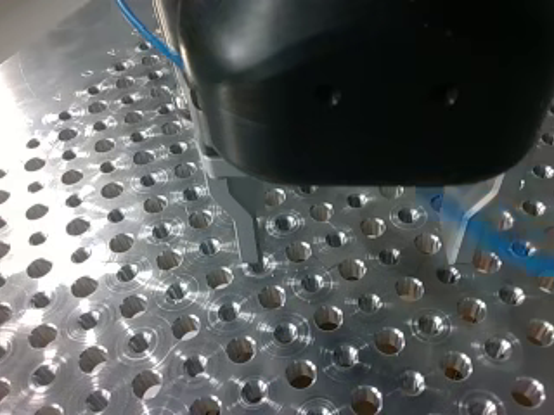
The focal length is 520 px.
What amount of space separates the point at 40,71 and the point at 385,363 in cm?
22.4

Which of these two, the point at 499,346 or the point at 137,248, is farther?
the point at 137,248

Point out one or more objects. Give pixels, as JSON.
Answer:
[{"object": "blue cable", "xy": [541, 260]}]

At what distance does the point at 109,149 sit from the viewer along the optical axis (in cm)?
22.9

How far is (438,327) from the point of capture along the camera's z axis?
15.7 cm

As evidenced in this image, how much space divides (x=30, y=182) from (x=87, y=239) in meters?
0.04

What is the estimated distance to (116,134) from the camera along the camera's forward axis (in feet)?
0.77

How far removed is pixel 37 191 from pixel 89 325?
72 mm

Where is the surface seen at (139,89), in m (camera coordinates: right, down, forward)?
(-0.065, -0.056, 0.257)

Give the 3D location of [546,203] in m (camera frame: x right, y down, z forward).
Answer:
(0.097, -0.002, 0.184)

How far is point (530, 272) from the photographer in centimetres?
16.6

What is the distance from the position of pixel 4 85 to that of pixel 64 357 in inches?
6.41

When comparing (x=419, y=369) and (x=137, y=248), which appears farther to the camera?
(x=137, y=248)

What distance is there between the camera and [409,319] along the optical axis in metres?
0.16

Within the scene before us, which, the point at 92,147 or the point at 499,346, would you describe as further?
the point at 92,147

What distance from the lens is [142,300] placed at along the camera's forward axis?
177 mm

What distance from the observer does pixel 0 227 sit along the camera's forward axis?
206 millimetres

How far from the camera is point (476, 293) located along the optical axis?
0.535 feet
